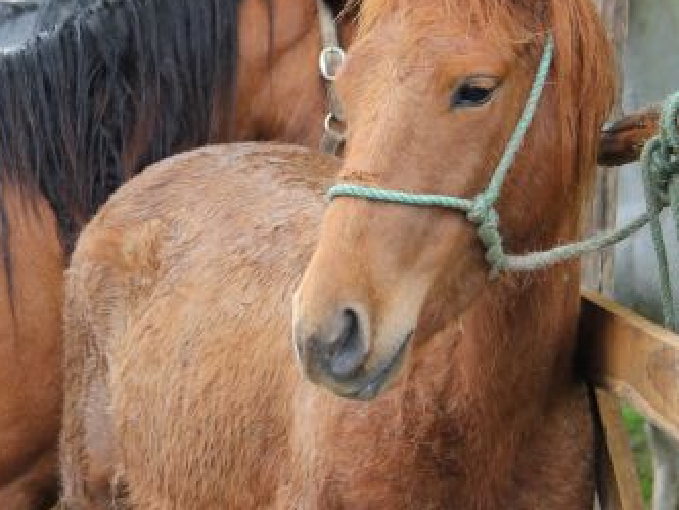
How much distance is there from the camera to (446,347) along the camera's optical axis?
299 centimetres

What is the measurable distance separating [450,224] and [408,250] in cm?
9

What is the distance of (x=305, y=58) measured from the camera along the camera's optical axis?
16.6 ft

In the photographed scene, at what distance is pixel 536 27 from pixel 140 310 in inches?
52.0

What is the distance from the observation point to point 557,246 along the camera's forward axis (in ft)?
9.61

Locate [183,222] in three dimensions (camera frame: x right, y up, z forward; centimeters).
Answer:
(-34, 7, 389)

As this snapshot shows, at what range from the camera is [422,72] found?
2733mm

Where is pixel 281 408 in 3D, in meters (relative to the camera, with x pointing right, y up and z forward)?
(-0.10, -0.27, 3.24)

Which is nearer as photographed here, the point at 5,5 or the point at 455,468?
the point at 455,468

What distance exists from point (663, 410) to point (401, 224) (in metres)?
0.58

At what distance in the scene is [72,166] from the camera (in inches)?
173

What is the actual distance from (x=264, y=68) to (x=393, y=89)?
2.29 metres

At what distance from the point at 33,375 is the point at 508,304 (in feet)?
4.99

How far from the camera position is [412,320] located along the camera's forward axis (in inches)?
103

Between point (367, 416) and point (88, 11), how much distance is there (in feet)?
6.54

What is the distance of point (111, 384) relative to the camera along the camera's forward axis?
3.88 m

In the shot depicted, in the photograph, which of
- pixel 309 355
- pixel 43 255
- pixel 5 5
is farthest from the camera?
pixel 5 5

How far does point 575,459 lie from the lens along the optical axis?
314 cm

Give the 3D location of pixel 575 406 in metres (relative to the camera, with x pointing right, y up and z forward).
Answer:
(0.42, -0.27, 3.25)

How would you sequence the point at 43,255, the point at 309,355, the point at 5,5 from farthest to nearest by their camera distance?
the point at 5,5, the point at 43,255, the point at 309,355

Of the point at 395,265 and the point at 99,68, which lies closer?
the point at 395,265

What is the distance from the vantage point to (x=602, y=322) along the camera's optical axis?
3296mm
